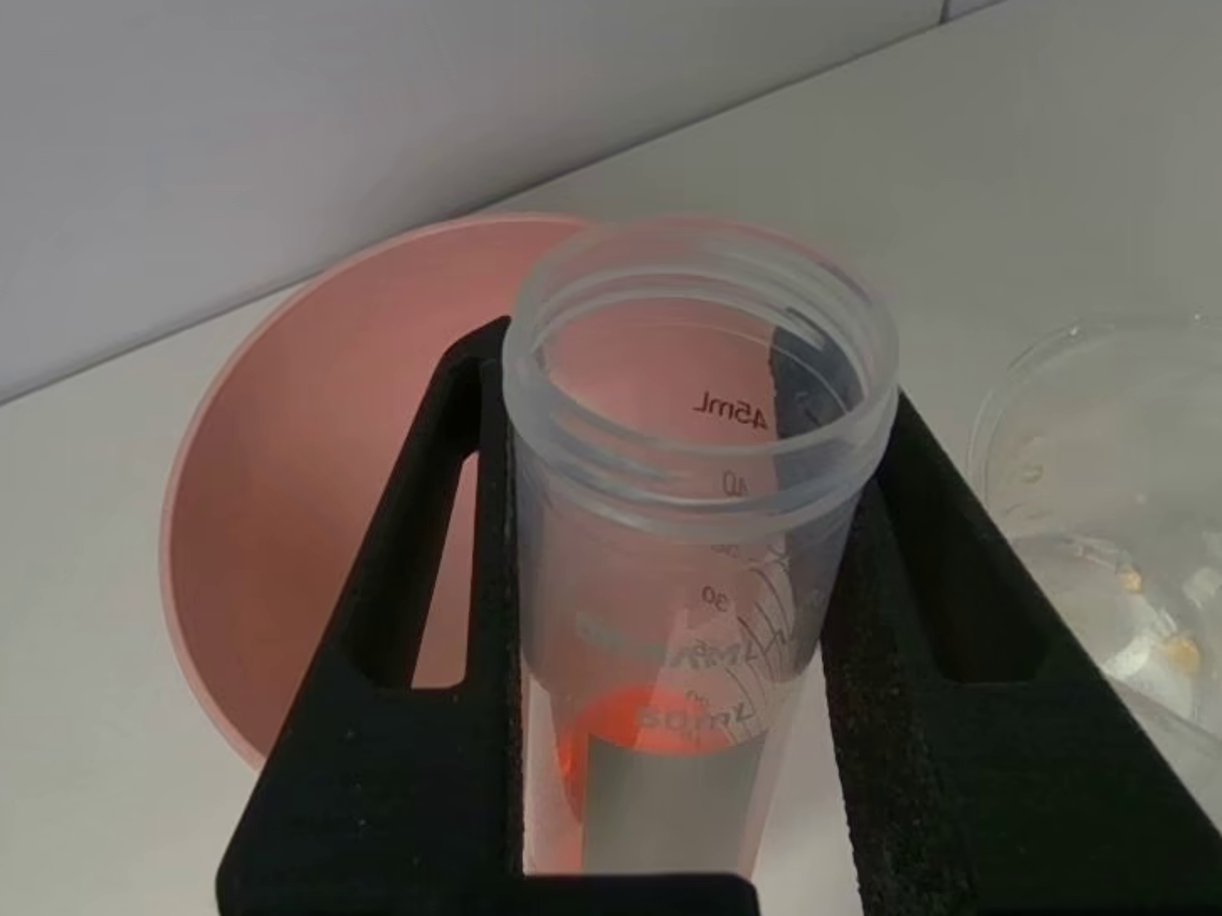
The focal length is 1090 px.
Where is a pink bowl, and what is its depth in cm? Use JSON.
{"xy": [296, 432], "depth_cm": 28.5}
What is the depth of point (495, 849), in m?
0.066
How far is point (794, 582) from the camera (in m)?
0.097
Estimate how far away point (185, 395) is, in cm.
35.6
